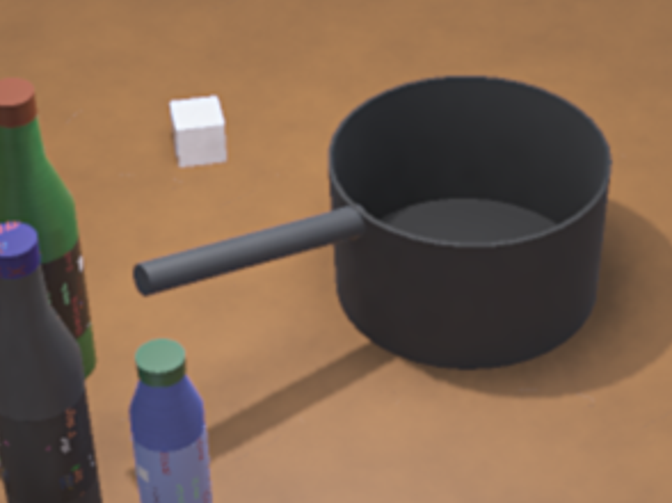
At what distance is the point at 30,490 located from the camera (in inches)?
49.33

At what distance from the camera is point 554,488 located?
1317 mm

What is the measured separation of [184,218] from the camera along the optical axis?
1.548 meters

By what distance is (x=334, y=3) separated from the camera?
1777 millimetres

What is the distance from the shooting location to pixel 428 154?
4.997 ft

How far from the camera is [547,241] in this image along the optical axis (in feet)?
4.417

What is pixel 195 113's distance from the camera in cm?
159.0

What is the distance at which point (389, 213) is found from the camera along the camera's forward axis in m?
1.539

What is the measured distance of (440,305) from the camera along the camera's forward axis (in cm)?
137.1
